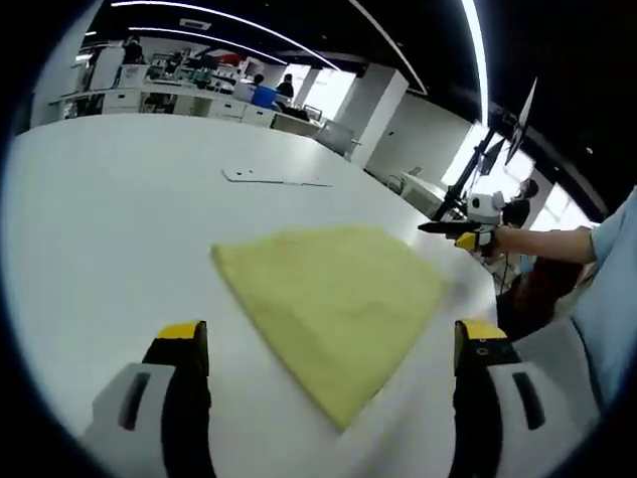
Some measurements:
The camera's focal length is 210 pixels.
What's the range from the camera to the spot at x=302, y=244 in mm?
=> about 284 mm
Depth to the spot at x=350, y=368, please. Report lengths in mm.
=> about 163 mm
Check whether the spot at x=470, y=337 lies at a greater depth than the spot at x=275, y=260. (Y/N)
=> N
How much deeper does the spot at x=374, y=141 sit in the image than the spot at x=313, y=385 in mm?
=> about 4153 mm
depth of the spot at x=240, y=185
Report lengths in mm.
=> about 352 mm
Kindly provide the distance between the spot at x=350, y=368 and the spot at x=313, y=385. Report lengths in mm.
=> about 41 mm
